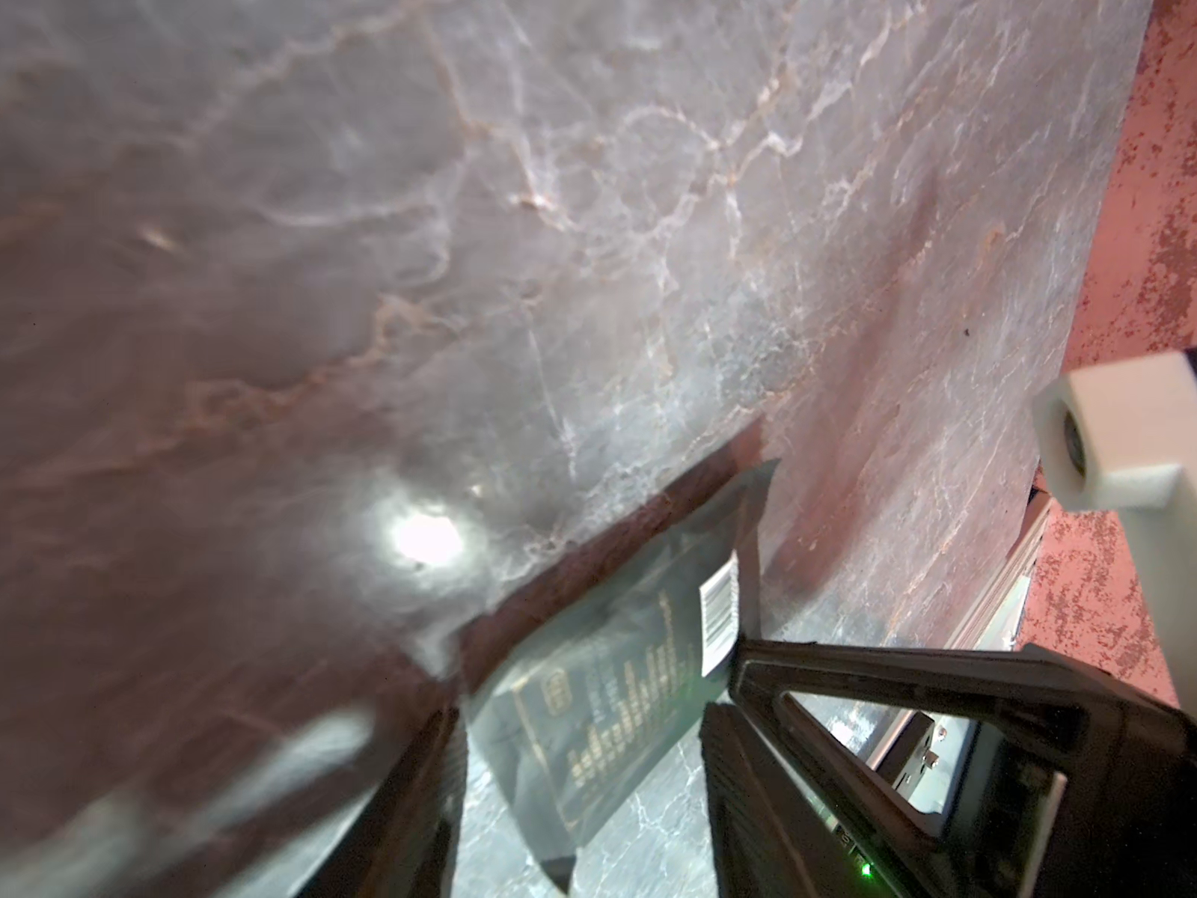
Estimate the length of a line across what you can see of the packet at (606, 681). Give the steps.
True span ≈ 10.5 cm
Opposite edges: (510, 806), (777, 462)
Apparent span = √((777 - 510)² + (806 - 462)²) = 435 px
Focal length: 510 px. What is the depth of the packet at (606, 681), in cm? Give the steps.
Distance = focal length × true span / apparent span = 510 × 10.5 / 435 = 12.3 cm
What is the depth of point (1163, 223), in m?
0.290
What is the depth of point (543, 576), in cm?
10.1
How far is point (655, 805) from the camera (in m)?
0.156
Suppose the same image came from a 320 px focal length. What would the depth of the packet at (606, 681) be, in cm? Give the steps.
Distance = focal length × true span / apparent span = 320 × 10.5 / 435 = 7.7 cm
